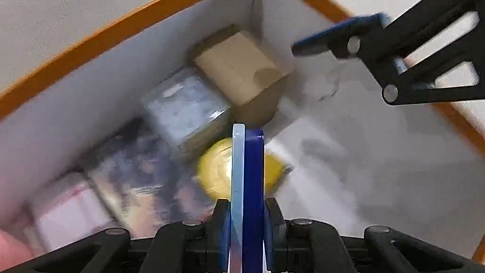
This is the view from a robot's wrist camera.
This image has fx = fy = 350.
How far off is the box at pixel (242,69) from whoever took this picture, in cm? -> Somewhere near 27.6 centimeters.
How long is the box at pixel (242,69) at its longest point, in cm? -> About 7.9 centimeters.
